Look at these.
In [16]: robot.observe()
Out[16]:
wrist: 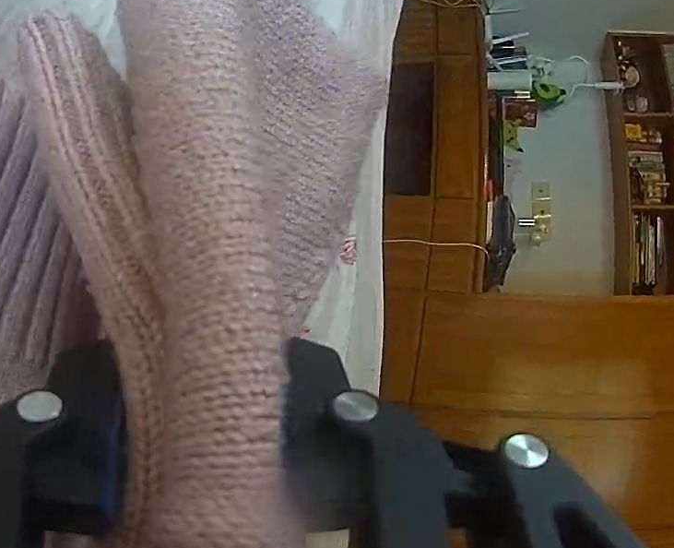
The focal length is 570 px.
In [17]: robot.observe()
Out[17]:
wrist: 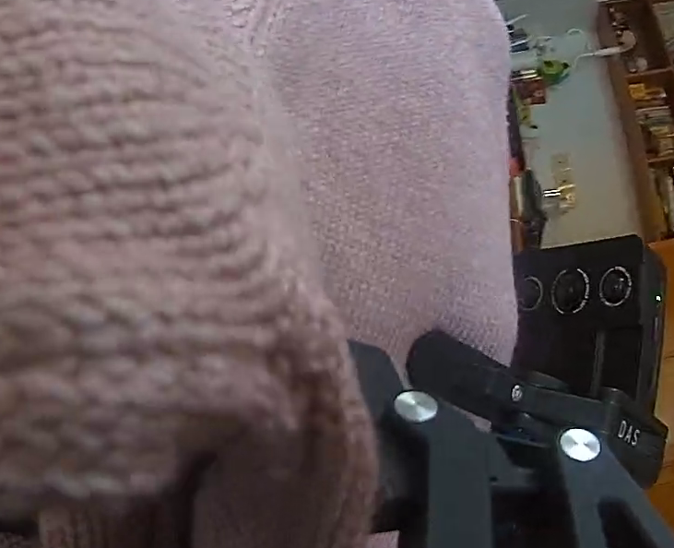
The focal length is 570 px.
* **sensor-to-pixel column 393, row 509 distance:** 8 cm
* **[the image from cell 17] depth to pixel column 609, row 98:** 240 cm
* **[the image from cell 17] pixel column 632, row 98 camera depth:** 224 cm
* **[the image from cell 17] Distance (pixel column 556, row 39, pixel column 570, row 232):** 94 cm
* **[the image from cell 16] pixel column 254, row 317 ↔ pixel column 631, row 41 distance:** 277 cm
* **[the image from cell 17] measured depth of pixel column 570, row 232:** 239 cm
